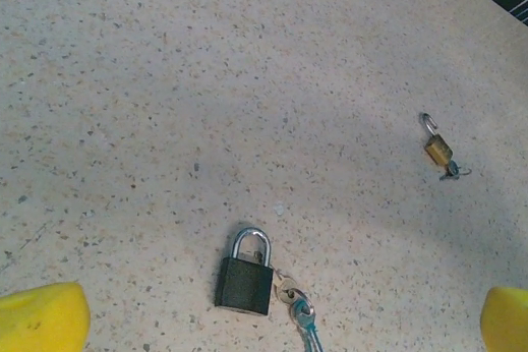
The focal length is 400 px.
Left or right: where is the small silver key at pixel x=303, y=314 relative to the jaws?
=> right
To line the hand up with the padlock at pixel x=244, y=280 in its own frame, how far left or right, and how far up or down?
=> left: 22 millimetres, down: 92 millimetres
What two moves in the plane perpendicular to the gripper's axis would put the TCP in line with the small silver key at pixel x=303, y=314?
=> right: 13 millimetres, down: 127 millimetres
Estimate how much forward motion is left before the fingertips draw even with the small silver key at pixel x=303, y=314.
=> 112 millimetres
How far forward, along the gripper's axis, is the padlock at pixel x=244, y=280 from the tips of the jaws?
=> 105 millimetres
